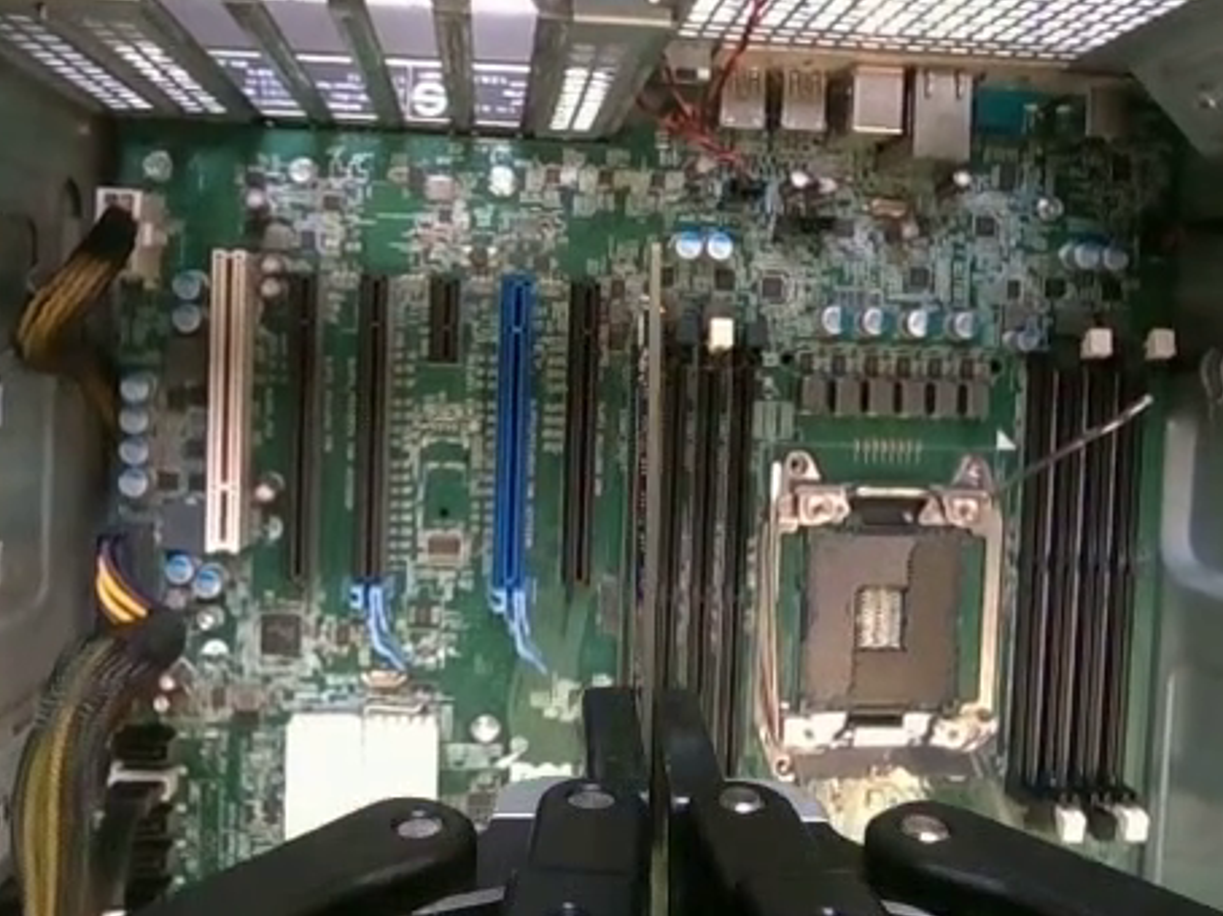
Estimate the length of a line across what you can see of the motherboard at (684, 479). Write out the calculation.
Actual size ≈ 31.7 cm
Opposite edges: (118, 493), (1157, 469)
Size in pixels = √((1157 − 118)² + (493 − 469)²) = 1039 px
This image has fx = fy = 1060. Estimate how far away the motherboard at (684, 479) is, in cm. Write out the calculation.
Distance = focal length × actual size / size in pixels = 1060 × 31.7 / 1039 = 32.3 cm
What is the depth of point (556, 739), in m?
0.32
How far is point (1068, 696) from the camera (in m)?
0.33
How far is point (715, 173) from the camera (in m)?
0.32
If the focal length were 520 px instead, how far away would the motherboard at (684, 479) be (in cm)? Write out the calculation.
Distance = focal length × actual size / size in pixels = 520 × 31.7 / 1039 = 15.9 cm
